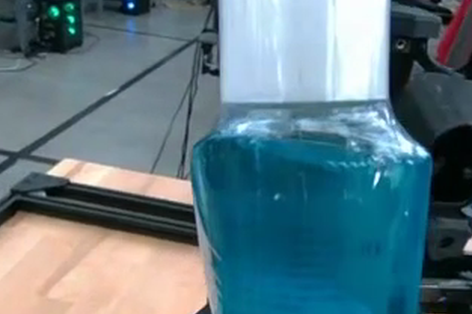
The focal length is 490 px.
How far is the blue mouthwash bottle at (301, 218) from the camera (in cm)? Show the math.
Real size ≈ 3.4 cm
Edges: (196, 218), (427, 218)
Apparent size = 427 − 196 = 231 px
Distance = focal length × real size ÷ apparent size = 490 × 3.4 ÷ 231 = 7.2 cm
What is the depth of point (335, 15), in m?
0.070
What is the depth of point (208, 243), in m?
0.074
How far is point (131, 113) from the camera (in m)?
3.443
